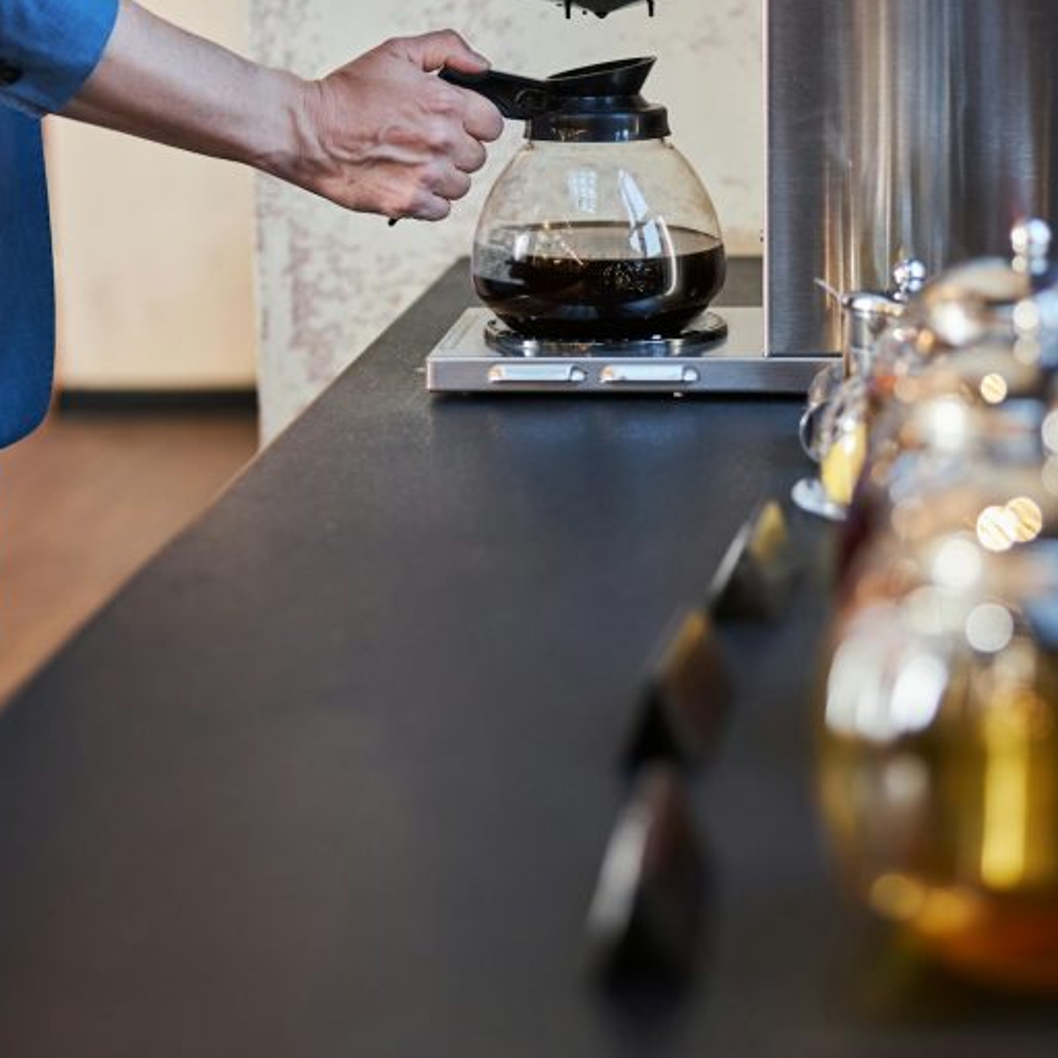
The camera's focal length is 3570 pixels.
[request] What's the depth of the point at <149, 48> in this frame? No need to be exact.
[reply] Somewhere near 228 cm.
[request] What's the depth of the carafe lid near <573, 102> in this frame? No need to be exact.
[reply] Somewhere near 235 cm.
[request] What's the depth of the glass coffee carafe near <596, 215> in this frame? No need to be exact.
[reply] Somewhere near 239 cm.
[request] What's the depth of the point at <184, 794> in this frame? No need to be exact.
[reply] Somewhere near 165 cm.
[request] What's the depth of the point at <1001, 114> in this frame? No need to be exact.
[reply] Somewhere near 231 cm.
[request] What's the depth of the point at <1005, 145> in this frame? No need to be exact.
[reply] Somewhere near 231 cm.
